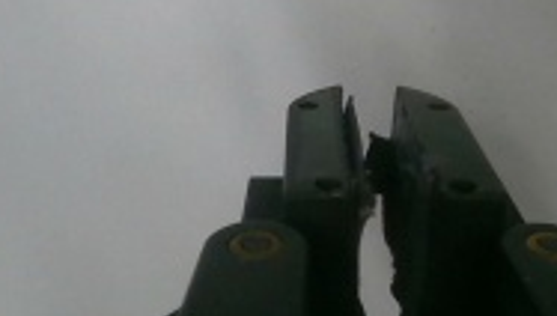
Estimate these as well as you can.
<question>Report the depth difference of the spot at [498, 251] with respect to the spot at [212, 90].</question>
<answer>Roughly -0.082 meters</answer>
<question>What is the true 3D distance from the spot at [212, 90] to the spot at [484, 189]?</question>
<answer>Roughly 0.092 meters</answer>
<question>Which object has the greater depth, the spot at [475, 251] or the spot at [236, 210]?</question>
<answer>The spot at [236, 210]</answer>
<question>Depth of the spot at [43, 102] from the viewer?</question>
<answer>Roughly 0.158 meters</answer>
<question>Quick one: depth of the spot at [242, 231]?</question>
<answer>Roughly 0.076 meters</answer>
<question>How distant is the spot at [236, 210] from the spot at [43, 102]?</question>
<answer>Roughly 0.053 meters</answer>
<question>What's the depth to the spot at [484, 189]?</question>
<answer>Roughly 0.076 meters</answer>
